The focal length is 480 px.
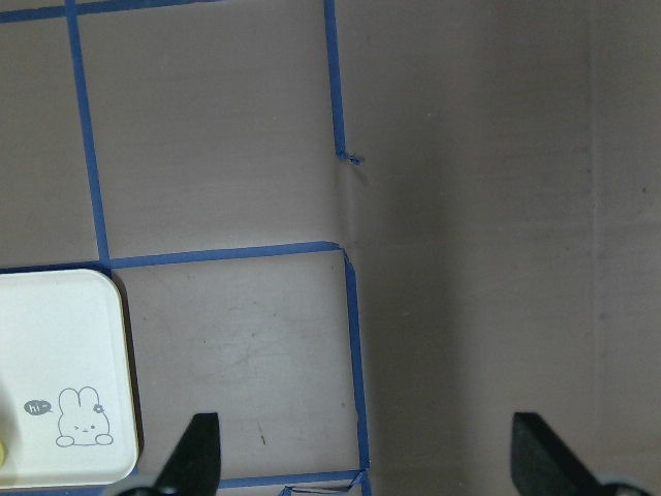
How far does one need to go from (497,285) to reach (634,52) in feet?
0.825

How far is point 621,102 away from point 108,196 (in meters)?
0.497

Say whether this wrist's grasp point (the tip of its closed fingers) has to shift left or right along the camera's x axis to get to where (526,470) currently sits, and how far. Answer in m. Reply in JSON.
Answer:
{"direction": "right", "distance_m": 0.042}

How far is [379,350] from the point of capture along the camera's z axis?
0.480m

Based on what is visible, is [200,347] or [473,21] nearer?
[473,21]

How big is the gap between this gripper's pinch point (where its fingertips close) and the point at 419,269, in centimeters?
32.1

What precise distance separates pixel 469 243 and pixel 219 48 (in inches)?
11.85

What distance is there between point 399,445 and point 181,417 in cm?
22.5

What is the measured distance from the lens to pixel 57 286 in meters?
0.474

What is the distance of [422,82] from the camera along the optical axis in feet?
1.473

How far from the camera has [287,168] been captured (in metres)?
0.460

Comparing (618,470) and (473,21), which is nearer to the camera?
(473,21)

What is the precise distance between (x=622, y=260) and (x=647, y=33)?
0.701 feet

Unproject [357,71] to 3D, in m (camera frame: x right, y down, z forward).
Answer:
(0.023, -0.167, 0.449)

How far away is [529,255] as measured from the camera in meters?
0.468

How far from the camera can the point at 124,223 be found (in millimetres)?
468

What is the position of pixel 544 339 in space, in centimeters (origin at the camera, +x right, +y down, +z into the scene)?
(21.1, 8.9, 47.8)

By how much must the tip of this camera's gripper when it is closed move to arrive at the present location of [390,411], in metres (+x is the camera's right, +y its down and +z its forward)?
(0.046, 0.107, 0.328)

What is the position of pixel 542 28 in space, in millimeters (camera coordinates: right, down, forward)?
(194, -205, 443)

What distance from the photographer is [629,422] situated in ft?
1.599

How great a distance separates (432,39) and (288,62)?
13.5 cm

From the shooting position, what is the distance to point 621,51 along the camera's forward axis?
444mm

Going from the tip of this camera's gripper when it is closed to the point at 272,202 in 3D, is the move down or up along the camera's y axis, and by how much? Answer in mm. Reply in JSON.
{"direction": "up", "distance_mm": 104}

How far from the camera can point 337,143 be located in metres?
0.457
